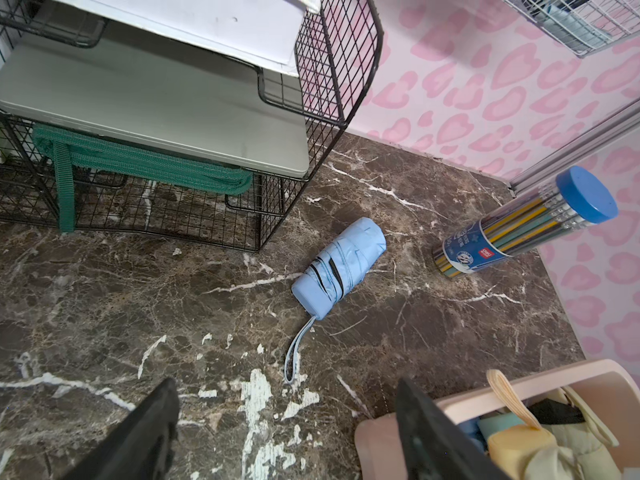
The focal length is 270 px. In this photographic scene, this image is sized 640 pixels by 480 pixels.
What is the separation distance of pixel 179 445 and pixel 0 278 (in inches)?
8.93

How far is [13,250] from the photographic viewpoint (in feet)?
0.759

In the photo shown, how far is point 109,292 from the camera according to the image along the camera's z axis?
256 mm

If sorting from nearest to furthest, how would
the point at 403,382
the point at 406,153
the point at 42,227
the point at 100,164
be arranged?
the point at 403,382 < the point at 100,164 < the point at 42,227 < the point at 406,153

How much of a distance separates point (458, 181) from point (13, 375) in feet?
2.511

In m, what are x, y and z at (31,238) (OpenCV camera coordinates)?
(-0.299, -0.002, 0.242)

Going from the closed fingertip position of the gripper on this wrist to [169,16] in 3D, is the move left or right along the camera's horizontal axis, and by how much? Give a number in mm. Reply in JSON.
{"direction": "left", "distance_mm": 72}

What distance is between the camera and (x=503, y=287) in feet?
1.832

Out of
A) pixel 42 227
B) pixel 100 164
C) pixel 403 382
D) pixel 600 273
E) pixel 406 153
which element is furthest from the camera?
pixel 600 273

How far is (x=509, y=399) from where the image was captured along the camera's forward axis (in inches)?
9.36

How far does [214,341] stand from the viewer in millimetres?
285

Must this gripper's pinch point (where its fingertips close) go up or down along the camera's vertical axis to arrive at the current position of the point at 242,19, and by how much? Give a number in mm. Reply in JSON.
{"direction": "up", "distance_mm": 169}

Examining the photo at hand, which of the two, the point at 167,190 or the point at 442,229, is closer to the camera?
the point at 167,190

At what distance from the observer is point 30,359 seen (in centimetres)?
20.9

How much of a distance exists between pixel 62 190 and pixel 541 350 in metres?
0.715

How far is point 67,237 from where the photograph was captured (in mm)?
258

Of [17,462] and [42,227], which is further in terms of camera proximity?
[42,227]

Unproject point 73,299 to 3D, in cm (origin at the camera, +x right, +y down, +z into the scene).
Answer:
(-24.7, 5.6, 23.9)

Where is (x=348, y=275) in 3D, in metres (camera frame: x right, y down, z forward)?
(0.034, 0.044, 0.360)

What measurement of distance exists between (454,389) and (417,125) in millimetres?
476

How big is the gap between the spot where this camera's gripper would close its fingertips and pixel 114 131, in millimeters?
186

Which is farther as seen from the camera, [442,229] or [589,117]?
[589,117]

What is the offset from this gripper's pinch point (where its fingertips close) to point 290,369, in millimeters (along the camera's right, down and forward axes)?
(-24, 90, 216)

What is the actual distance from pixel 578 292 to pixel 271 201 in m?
0.725

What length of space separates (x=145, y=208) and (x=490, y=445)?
402 mm

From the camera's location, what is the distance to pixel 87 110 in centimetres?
15.9

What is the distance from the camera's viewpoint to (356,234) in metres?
0.389
